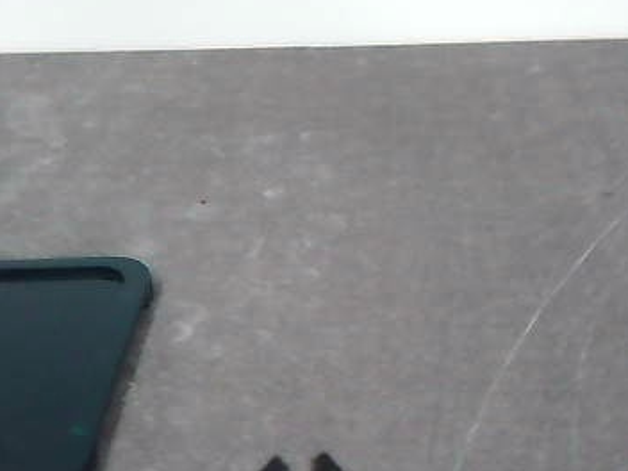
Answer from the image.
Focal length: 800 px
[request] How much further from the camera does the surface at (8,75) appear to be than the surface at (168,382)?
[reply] 342 mm
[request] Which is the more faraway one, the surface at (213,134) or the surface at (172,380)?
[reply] the surface at (213,134)
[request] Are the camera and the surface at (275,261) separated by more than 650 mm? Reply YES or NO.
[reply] NO
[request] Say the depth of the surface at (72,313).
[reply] 358 mm
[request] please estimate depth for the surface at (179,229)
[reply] 433 mm
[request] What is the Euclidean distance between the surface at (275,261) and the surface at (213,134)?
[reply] 172 mm
